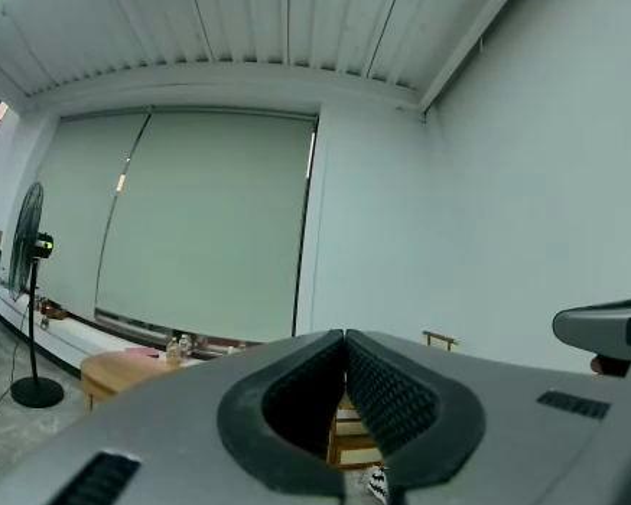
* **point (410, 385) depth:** 0.069 metres
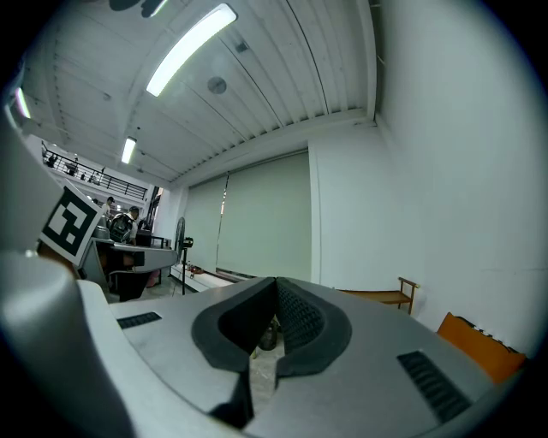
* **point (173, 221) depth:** 3.360 metres
